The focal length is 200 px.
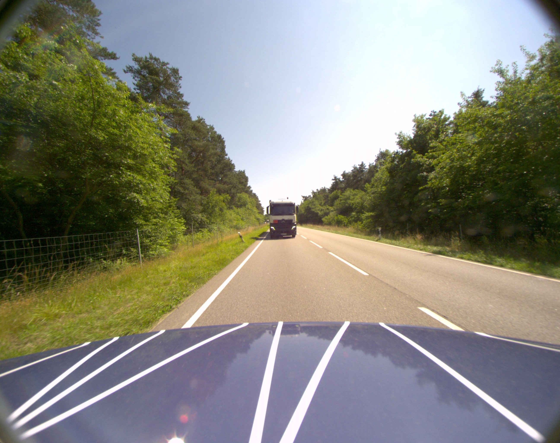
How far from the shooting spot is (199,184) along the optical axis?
2859 cm

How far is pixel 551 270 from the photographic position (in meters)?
6.32

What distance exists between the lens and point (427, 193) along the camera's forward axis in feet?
50.9

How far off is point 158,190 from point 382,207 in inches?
833

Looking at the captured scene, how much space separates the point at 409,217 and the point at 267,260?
16590 millimetres

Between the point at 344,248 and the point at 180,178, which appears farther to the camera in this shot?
the point at 180,178

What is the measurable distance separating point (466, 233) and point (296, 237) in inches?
500

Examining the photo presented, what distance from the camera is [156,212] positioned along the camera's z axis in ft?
35.3

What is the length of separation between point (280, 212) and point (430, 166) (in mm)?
13949

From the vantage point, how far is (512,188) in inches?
367

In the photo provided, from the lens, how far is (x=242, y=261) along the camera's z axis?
846 cm

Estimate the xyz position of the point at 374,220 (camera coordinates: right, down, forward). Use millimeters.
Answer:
(12727, -431, 26647)

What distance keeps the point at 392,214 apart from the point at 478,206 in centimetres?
873

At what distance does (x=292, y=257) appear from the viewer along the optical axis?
911 cm

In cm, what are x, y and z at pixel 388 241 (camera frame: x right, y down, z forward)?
(748, 122, 1370)

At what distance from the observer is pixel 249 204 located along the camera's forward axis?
58.1 metres

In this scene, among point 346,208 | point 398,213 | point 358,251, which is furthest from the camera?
point 346,208

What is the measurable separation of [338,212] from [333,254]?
41.8m

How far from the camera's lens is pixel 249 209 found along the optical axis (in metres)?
54.7

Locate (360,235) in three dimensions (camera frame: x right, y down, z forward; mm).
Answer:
(7658, 1173, 18982)

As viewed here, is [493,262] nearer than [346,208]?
Yes

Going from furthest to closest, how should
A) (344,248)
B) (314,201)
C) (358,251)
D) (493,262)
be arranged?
1. (314,201)
2. (344,248)
3. (358,251)
4. (493,262)

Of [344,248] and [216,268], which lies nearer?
[216,268]
